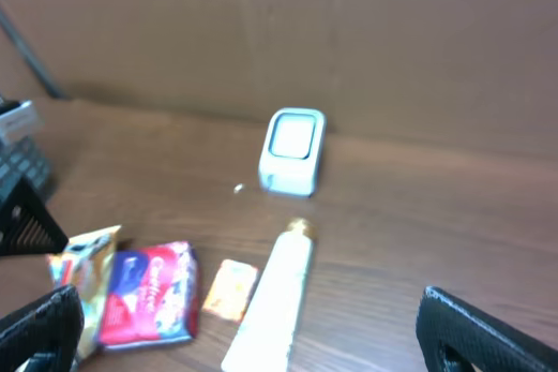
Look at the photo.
[request] Going from the snack packet seen at (151, 303) to the gold cap seen at (299, 226), what are the camera-frame left/right, up/down and forward/back distances? Measure in millimeters. Roughly is fine.
[reply] 199 millimetres right, 93 millimetres up, 53 millimetres forward
[request] Is the snack packet less than 64 millimetres in width?
[reply] No
